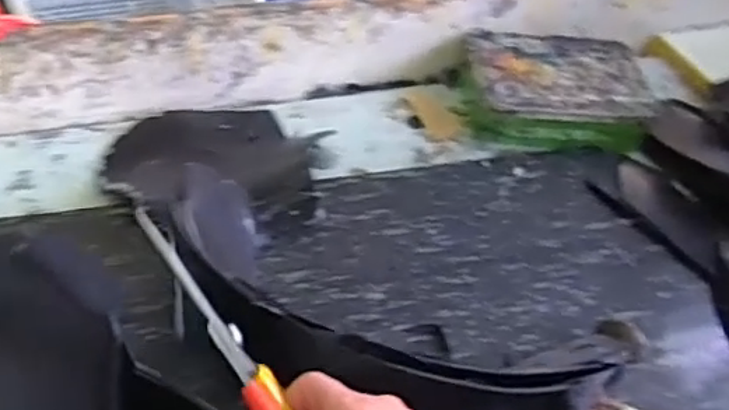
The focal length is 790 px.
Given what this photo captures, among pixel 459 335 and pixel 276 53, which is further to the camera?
pixel 276 53

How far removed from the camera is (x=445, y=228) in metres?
0.61

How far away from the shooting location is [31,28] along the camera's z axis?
586 millimetres

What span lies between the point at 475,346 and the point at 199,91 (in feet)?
1.06

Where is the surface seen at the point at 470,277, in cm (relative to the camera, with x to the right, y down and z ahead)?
(7.3, 5.2, 58.1)

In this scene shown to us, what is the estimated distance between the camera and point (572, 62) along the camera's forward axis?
30.17 inches

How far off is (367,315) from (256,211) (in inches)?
4.30

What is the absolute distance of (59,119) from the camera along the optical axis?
64.3 cm

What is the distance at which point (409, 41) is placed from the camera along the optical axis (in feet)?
2.44

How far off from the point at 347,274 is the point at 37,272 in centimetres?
25.5

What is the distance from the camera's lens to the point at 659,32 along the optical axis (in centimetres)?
89.3

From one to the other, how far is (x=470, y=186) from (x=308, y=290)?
176 mm

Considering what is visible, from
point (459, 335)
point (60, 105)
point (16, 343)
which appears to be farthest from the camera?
point (60, 105)

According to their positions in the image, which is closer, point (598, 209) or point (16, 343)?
point (16, 343)

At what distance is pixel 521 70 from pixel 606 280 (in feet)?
0.74

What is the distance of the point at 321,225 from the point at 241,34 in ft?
0.63

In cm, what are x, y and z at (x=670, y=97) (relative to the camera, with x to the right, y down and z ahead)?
(29.6, -10.6, 83.8)

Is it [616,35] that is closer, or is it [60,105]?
[60,105]

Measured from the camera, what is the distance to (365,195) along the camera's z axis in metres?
0.63

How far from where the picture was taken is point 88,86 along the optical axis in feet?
2.08

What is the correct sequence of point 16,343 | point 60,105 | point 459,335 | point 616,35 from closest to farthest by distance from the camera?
point 16,343 → point 459,335 → point 60,105 → point 616,35

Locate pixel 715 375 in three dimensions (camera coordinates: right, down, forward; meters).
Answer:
(0.230, 0.114, 0.571)

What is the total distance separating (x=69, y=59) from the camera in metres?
0.61
